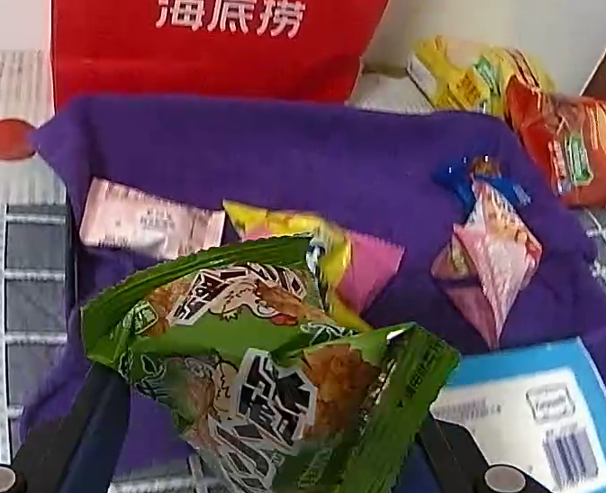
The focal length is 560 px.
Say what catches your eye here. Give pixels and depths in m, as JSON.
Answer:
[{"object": "green packet", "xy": [257, 326], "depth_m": 0.095}, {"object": "purple cloth", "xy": [348, 155], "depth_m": 0.387}]

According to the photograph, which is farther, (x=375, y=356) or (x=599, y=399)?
(x=599, y=399)

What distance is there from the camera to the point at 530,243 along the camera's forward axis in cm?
31.3

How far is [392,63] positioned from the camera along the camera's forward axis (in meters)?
0.539

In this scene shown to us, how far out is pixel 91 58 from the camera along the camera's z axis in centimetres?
32.3

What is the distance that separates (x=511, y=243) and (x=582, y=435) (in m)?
0.120

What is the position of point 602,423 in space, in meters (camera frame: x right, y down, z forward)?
(0.150, 0.087, 0.235)

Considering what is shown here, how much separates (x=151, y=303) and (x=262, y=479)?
1.57 inches

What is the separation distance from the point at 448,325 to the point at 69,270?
0.213 metres

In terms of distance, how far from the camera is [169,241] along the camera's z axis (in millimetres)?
281

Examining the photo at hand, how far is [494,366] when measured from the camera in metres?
0.240

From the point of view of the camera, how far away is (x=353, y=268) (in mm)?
278

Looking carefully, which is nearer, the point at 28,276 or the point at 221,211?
the point at 28,276

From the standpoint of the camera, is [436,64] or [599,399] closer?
[599,399]

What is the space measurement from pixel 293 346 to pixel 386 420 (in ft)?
0.064

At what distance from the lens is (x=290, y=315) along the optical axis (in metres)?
0.099

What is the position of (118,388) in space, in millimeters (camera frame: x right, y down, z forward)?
(-35, 28, 100)

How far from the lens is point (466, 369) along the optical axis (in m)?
0.234
